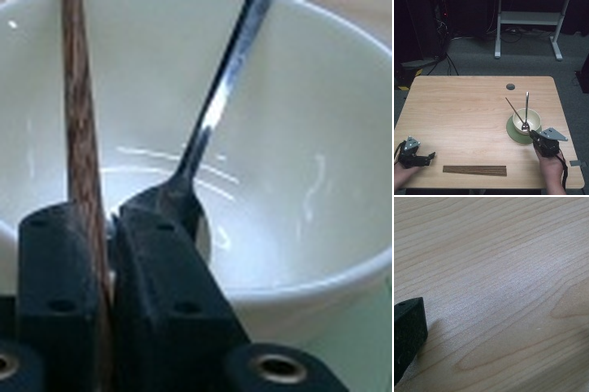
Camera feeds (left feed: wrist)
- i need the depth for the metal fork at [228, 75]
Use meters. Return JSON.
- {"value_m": 0.198}
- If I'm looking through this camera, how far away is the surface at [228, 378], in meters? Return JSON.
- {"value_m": 0.072}
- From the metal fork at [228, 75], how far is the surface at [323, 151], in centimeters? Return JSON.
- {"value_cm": 3.5}
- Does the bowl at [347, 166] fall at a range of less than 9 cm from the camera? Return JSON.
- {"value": false}
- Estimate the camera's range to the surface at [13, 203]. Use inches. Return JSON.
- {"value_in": 7.6}
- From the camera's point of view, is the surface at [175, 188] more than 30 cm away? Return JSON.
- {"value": false}
